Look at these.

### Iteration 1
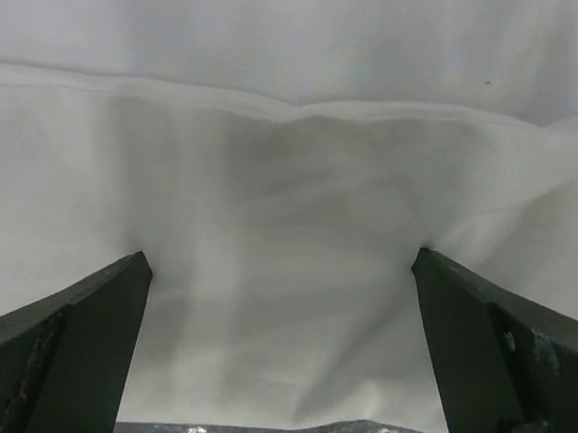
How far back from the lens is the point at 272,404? Seen from the camera, the point at 272,404 lies at a depth of 6.3 inches.
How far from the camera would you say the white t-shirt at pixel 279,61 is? The white t-shirt at pixel 279,61 appears at a camera distance of 5.3 inches.
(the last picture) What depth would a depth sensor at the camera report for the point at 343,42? From where the picture was taken, the point at 343,42 is about 5.2 inches away.

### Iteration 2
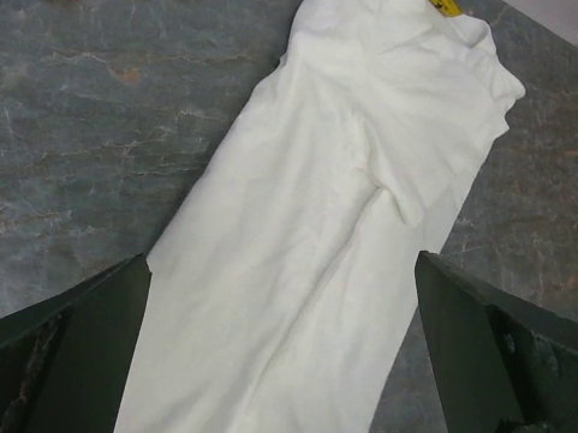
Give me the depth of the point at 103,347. Relative to the camera, the point at 103,347 sits at a depth of 4.5 inches.
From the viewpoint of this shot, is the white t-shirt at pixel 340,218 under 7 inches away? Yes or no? No.
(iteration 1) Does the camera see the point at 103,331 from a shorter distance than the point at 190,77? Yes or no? Yes.
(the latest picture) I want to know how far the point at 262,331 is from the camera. The estimated depth of the point at 262,331 from the camera is 15.1 inches.
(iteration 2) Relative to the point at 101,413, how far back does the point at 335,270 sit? Relative to the point at 101,413, the point at 335,270 is further back by 12.3 inches.
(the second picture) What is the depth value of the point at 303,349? By my estimate, the point at 303,349 is 15.8 inches from the camera.
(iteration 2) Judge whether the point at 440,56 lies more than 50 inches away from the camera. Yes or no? No.
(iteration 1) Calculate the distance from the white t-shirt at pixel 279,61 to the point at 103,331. The distance of the white t-shirt at pixel 279,61 from the point at 103,331 is about 3.4 inches.
